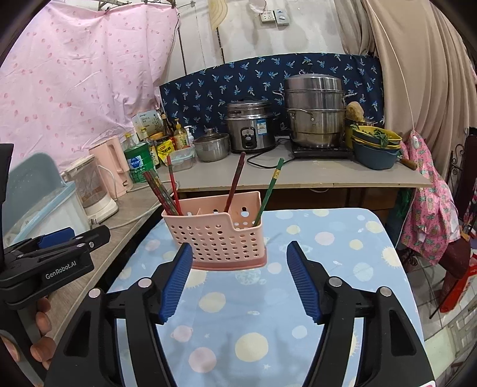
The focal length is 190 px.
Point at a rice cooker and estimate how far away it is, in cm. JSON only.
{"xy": [249, 120], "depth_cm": 80.4}
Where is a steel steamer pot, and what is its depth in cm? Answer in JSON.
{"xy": [315, 104], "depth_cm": 61.5}
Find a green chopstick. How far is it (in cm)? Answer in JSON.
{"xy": [282, 160], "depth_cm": 31.9}
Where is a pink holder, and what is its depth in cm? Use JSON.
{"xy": [224, 241], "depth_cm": 33.7}
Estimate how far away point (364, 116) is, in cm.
79.5
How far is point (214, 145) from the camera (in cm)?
85.6
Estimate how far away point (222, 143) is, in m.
0.869
